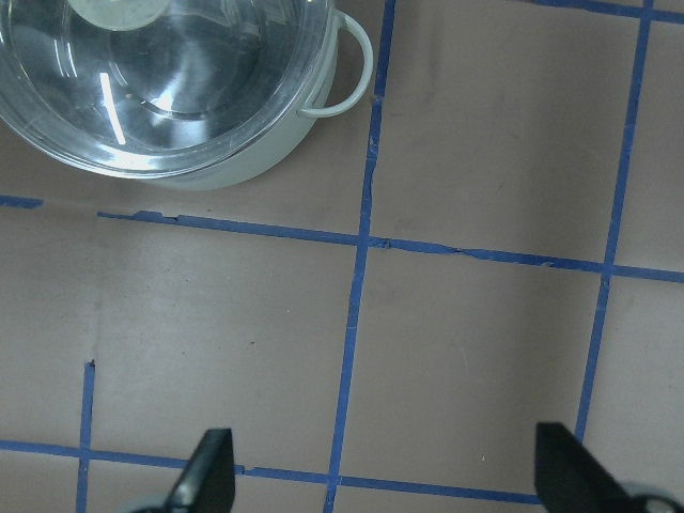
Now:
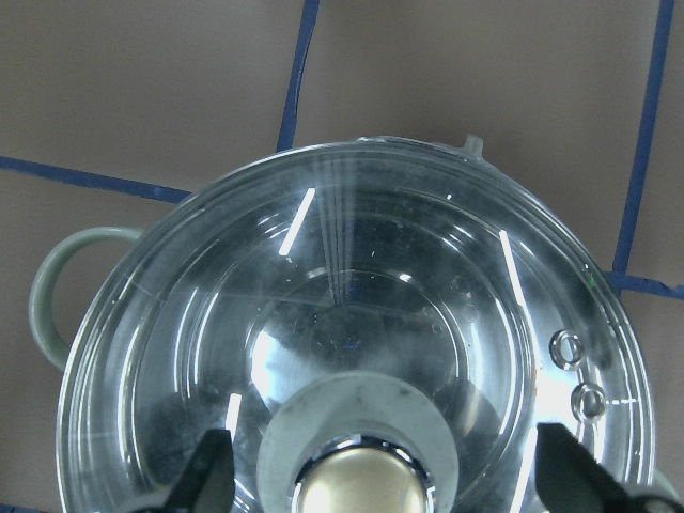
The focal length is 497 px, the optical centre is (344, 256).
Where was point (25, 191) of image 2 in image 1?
out of view
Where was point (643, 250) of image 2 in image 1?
out of view
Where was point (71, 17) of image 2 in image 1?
out of view
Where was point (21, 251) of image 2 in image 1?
out of view
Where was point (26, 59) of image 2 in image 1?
out of view
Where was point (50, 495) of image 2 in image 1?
out of view
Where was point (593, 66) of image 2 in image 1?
out of view
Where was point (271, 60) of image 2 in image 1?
out of view
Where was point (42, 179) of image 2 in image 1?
out of view
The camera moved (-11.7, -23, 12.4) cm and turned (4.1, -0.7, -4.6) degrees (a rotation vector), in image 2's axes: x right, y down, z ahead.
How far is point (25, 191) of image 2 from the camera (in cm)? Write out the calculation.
Same point in image 1: out of view, so can't triangulate
Depth by eye ≈ 33.8 cm
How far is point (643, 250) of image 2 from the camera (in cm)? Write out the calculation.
Same point in image 1: out of view, so can't triangulate
Depth by eye ≈ 33.8 cm
